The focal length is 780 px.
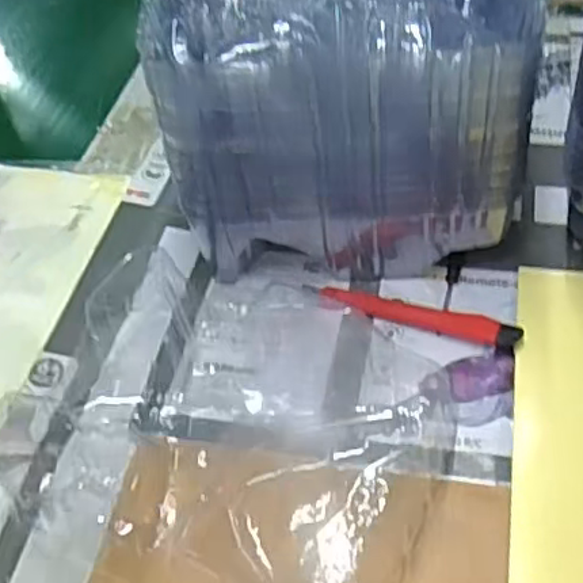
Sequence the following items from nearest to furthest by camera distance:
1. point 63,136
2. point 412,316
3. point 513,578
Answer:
point 513,578 → point 412,316 → point 63,136

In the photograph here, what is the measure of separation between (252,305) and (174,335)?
0.05 meters

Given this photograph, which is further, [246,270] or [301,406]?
[246,270]

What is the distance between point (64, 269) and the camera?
0.52m

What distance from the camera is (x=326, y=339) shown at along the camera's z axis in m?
0.47

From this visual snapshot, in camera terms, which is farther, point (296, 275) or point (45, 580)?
point (296, 275)

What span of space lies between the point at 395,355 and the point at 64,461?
0.19m

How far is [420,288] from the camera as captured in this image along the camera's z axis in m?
0.49

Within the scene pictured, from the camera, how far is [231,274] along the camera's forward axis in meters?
0.50

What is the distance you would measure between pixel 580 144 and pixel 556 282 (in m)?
0.09

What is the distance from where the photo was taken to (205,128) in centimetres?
40.7

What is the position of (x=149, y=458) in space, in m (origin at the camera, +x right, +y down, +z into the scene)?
(-0.074, 0.088, 0.422)

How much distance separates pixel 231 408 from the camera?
1.458ft

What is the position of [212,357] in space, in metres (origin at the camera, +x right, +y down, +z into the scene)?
(-0.046, 0.039, 0.467)

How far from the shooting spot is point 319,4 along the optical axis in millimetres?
400

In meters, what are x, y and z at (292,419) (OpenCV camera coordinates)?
(0.001, 0.070, 0.436)

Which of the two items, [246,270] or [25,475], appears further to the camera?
[246,270]

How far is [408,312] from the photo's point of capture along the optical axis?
1.548 ft

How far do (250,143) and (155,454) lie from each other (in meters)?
0.17

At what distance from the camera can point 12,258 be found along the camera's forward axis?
538 millimetres

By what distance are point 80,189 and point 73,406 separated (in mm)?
188

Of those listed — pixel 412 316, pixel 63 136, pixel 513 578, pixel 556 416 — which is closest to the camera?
pixel 513 578

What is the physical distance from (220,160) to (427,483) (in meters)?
0.20
